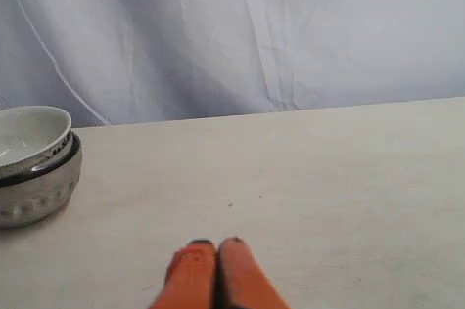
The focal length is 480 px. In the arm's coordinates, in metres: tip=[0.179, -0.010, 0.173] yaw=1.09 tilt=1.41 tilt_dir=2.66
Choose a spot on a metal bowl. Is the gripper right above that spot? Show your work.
Metal bowl: at (8, 198)
Going straight down, the gripper lands: below the image
Gap right in the image ≈ -0.182 m
Gap up in the image ≈ 0.259 m
Image right, in the arm's axes = (cos(yaw), sin(yaw)) = (cos(1.09), sin(1.09)) = (0.462, 0.887)
Image up, in the arm's axes = (-sin(yaw), cos(yaw)) = (-0.887, 0.462)
Move = gap right · image right + gap up · image up = -0.182 · (0.462, 0.887) + 0.259 · (-0.887, 0.462) = (-0.314, -0.042) m
Target = tip + move = (0.179, -0.010) + (-0.314, -0.042) = (-0.135, -0.052) m
Length of the move = √((-0.314)² + (-0.042)²) = 0.317 m
Lined up (within 0.02 m)? 0.317 ≥ 0.02, so no
